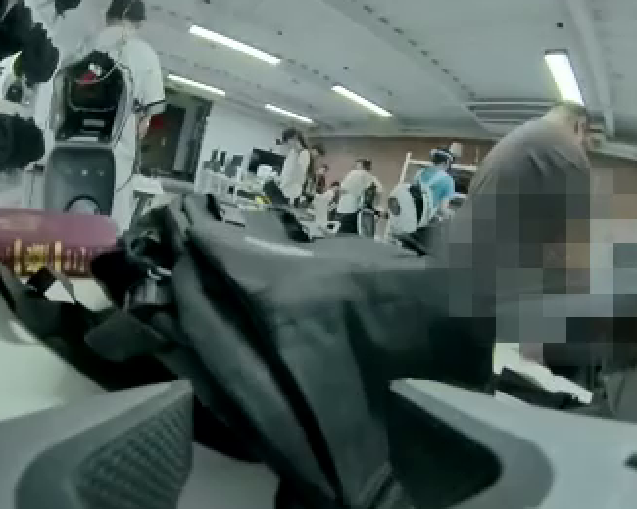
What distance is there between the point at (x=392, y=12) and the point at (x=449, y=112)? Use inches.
92.4 in
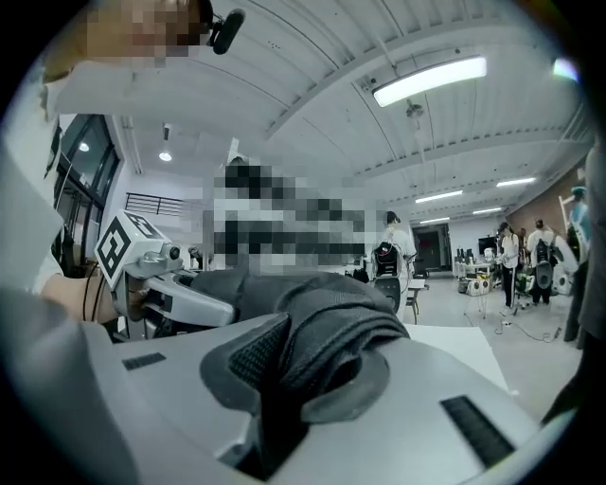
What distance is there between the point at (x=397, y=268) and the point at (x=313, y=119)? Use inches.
82.8 in
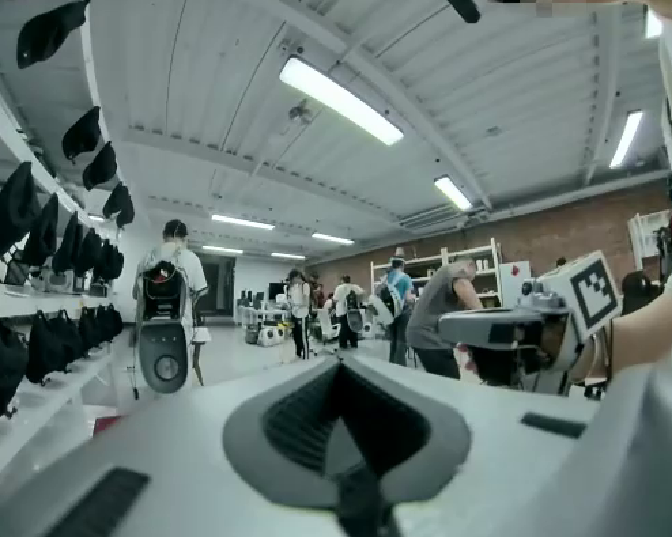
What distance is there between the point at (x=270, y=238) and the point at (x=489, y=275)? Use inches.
204.1 in
